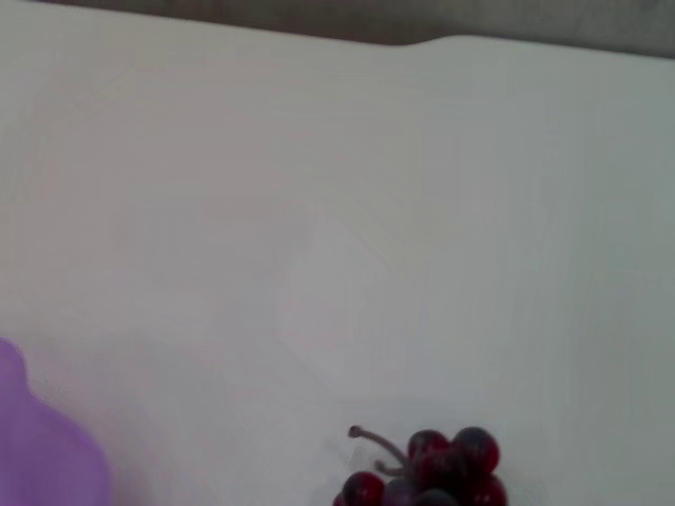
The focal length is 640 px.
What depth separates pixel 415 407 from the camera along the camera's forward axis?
1.011ft

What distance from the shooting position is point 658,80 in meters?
0.453

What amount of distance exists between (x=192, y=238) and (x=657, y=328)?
0.260 metres

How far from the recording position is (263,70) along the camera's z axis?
47.1cm

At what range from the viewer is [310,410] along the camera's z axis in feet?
1.008

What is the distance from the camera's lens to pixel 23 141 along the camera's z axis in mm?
425

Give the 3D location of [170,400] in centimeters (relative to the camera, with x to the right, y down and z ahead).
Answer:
(-8.4, 7.0, 31.0)

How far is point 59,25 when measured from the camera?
0.505 meters

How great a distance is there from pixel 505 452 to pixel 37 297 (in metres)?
0.254

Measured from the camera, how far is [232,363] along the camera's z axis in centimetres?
32.3

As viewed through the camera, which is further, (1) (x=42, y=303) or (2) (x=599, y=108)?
(2) (x=599, y=108)

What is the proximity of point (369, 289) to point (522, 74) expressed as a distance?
215 mm

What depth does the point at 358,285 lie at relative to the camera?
0.354 meters

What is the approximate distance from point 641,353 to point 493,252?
0.304 feet

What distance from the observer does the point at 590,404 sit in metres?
0.310

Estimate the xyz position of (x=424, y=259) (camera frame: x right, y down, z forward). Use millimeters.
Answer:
(46, 3, 365)

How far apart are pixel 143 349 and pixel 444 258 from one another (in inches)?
6.71

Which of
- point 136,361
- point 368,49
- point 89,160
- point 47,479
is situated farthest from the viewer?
point 368,49

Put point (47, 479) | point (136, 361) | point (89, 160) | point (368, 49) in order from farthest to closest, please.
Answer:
point (368, 49) > point (89, 160) > point (136, 361) > point (47, 479)

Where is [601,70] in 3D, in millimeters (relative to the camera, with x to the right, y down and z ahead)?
(182, -131, 457)

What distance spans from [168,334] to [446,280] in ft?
0.501

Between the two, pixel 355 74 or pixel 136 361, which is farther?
pixel 355 74

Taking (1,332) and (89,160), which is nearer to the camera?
(1,332)
